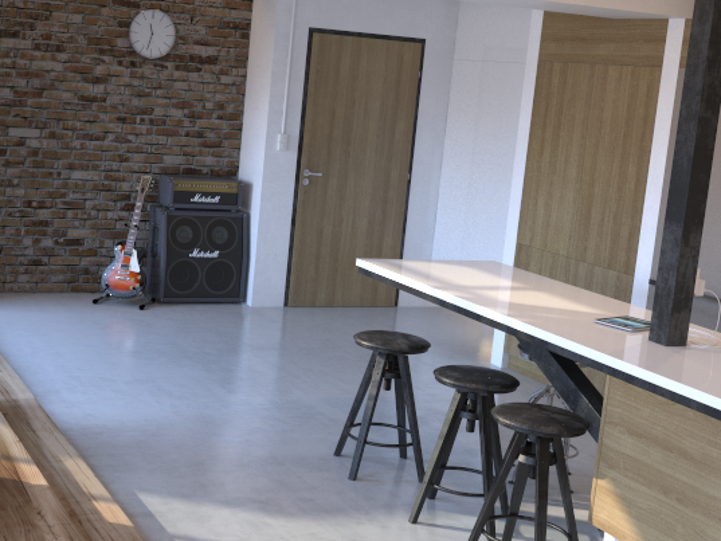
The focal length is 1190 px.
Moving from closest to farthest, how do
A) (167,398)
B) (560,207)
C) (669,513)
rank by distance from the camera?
(669,513) < (167,398) < (560,207)

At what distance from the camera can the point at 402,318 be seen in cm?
918

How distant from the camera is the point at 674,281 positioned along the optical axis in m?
4.56

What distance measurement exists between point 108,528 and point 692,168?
8.23ft

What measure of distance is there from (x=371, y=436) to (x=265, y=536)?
4.97 ft

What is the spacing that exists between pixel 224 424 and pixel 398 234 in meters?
3.76

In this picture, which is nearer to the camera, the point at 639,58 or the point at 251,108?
the point at 639,58

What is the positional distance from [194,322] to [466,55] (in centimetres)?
301

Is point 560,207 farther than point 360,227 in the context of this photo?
No

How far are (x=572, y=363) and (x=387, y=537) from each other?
3.63 ft

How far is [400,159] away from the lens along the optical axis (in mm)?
9384

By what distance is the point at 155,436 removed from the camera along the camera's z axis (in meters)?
5.71

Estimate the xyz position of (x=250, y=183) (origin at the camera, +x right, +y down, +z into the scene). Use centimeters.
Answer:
(-84, -67, 907)

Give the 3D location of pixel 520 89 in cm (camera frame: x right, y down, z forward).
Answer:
(114, -130, 868)

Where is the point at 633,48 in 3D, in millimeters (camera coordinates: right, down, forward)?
(1523, -1248, 6848)

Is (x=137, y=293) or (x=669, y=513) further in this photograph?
(x=137, y=293)

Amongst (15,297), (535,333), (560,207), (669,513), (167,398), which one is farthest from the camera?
(15,297)

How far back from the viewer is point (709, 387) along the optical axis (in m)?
4.01

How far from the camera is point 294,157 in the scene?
896 cm

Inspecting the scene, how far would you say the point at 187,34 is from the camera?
8.85m

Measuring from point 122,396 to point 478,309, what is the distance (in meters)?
2.24

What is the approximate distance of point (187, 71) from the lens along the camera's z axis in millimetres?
8912

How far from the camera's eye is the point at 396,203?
9442 mm
